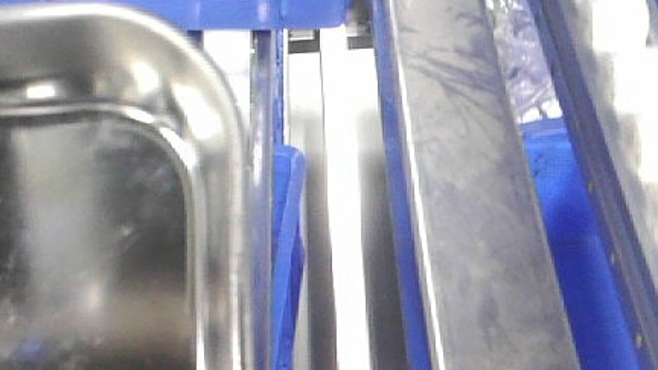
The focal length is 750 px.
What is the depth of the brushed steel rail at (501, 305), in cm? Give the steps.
Real size ≈ 4.1 cm
Edges: (426, 324), (560, 292)
Apparent size = √((560 − 426)² + (324 − 292)²) = 138 px
Distance from the camera = focal length × real size ÷ apparent size = 750 × 4.1 ÷ 138 = 22.3 cm
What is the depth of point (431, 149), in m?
0.260
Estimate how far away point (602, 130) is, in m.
0.294
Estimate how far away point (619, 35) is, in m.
0.312
